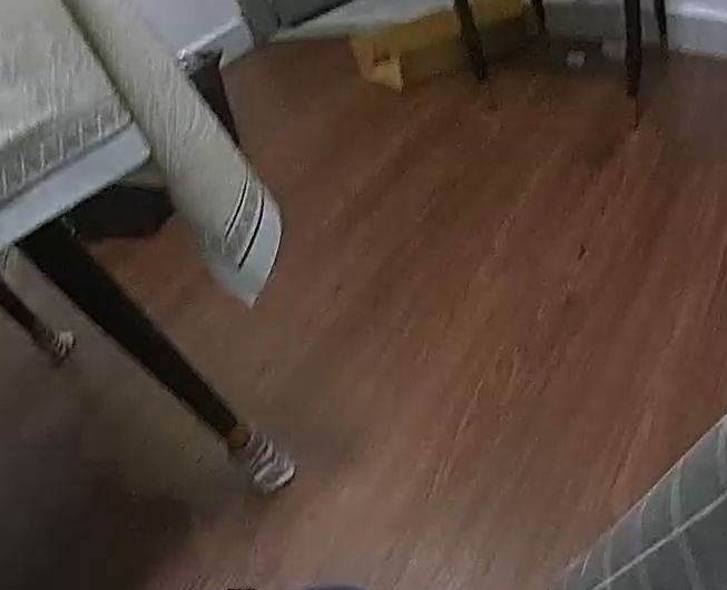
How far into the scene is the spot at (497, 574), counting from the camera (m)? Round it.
Depth: 0.60 m.

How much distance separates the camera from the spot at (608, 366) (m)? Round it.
The camera is 0.77 m from the spot at (608, 366).

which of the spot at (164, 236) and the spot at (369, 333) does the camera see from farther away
the spot at (164, 236)

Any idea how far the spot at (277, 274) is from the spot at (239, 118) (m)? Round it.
Roughly 0.75 m.

